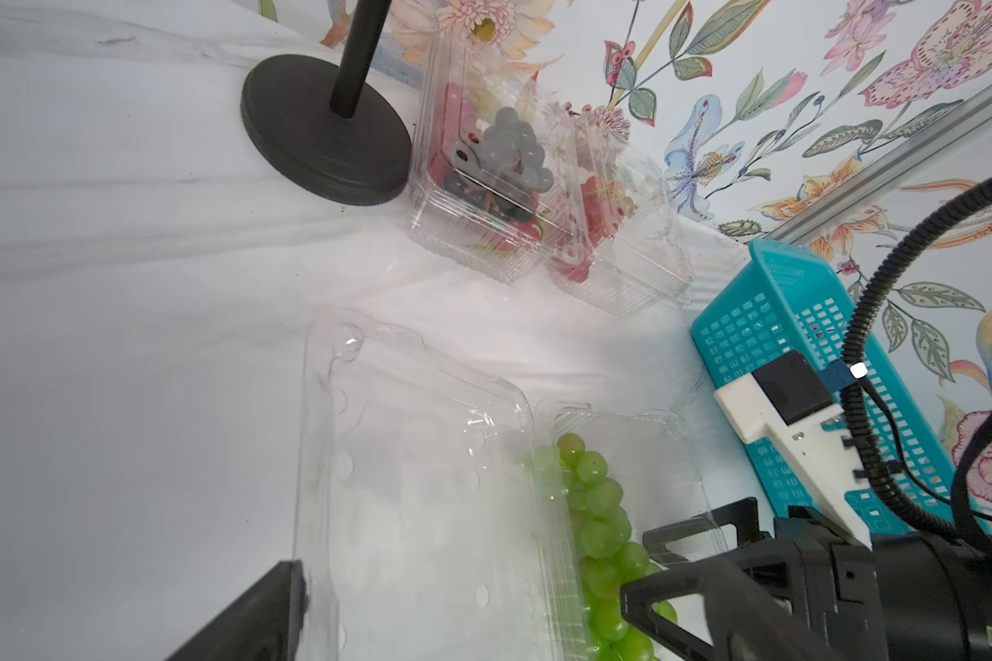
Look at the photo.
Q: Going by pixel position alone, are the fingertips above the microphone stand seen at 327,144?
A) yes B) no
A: B
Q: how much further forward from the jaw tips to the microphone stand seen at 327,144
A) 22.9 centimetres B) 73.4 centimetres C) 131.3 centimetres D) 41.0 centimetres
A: A
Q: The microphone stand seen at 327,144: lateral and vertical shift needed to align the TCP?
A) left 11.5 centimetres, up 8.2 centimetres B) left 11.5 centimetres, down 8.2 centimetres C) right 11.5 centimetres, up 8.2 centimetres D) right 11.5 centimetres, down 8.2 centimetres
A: A
